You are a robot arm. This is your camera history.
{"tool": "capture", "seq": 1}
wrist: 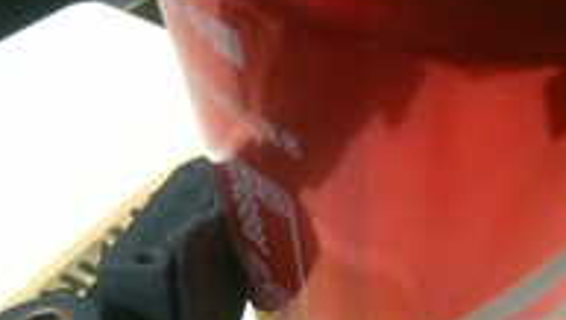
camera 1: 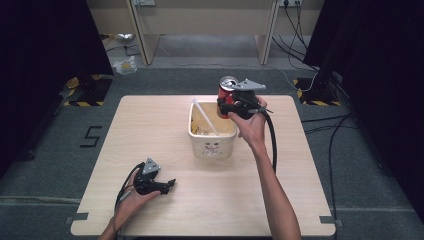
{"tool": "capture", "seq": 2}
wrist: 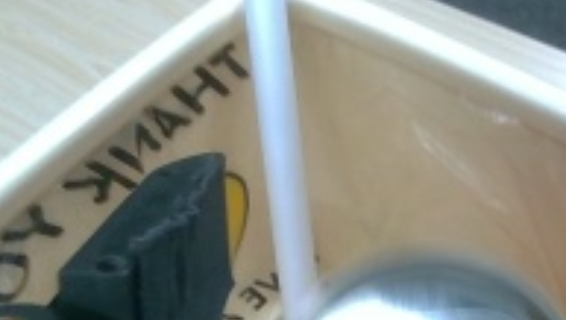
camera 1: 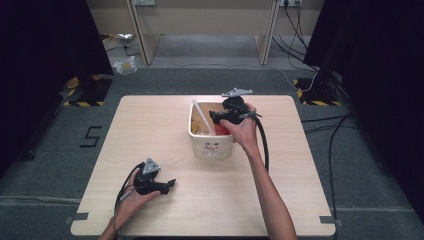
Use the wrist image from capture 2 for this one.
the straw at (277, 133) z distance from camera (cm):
16.6
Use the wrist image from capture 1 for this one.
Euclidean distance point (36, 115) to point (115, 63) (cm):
7.6
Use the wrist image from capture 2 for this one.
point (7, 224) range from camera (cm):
15.9
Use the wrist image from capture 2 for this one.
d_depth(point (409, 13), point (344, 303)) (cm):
28.6
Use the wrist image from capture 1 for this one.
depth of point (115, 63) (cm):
52.6
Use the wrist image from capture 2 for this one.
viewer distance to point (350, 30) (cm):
18.2
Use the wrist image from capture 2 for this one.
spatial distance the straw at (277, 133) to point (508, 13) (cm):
131.3
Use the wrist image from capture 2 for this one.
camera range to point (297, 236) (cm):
17.1
